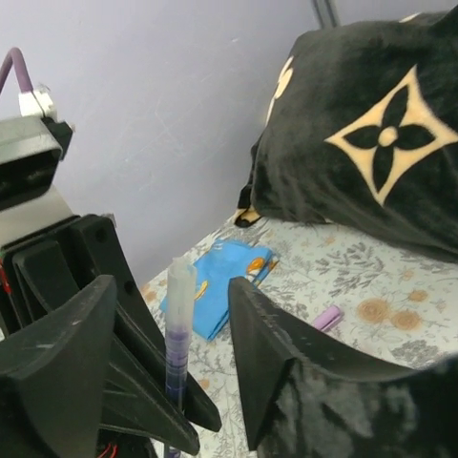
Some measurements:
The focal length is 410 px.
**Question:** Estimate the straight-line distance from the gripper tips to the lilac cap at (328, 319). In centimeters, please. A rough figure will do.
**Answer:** 44 cm.

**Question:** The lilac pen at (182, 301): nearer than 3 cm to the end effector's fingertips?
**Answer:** Yep.

